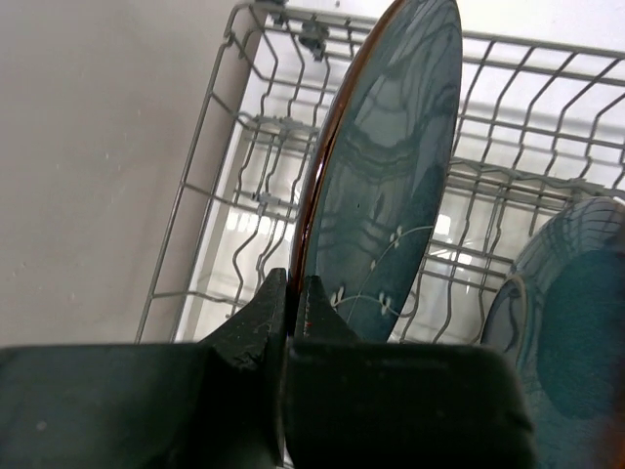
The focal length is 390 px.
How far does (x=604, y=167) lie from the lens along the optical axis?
1.177 feet

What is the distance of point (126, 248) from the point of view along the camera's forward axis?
0.373m

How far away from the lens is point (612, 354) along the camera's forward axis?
0.532 ft

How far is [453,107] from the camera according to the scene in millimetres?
229

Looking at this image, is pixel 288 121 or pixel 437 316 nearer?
pixel 437 316

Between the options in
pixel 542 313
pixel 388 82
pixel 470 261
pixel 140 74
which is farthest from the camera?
pixel 470 261

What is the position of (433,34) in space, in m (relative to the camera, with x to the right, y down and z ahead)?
(0.053, -0.089, 0.166)

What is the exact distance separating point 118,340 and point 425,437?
431 mm

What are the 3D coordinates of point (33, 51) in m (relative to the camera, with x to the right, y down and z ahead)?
(-0.178, -0.119, 0.242)

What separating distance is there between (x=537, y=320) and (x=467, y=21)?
37.6 cm

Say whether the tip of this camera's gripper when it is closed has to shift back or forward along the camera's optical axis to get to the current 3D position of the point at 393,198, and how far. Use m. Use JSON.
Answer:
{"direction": "forward", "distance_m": 0.056}

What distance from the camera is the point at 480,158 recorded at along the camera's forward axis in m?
0.380

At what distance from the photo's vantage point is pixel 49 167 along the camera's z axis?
273 mm

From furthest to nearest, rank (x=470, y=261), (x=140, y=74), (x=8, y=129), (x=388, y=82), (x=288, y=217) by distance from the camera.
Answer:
(x=288, y=217) > (x=470, y=261) > (x=140, y=74) > (x=8, y=129) > (x=388, y=82)

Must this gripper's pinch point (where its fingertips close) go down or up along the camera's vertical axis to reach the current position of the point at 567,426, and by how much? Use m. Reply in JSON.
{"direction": "down", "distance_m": 0.068}

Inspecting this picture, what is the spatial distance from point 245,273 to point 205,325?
0.247ft

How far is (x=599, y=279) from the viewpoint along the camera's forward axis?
18.2 centimetres

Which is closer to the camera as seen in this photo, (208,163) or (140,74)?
(140,74)

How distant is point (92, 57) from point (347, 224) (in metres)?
0.250

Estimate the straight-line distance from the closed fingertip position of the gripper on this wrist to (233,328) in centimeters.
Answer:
6.2

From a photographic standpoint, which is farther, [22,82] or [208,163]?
[208,163]

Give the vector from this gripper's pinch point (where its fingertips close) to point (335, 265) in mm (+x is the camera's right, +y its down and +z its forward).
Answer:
(16, -4, 22)

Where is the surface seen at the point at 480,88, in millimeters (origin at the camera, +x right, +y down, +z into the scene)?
(180, -160, 407)

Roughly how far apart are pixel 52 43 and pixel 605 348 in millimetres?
360

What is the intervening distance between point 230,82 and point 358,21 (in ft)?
0.592

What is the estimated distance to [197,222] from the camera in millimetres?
424

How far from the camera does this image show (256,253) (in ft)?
1.350
